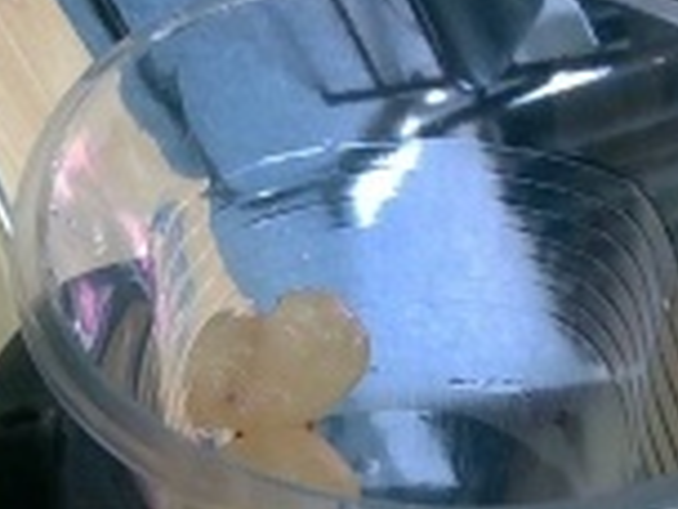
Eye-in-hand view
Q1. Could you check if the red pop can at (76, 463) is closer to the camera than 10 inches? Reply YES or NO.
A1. No red pop can in this image

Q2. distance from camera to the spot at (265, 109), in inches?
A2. 4.5 inches

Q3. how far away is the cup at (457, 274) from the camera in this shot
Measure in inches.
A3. 5.4 inches

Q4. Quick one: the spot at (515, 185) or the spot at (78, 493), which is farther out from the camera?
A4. The spot at (515, 185)

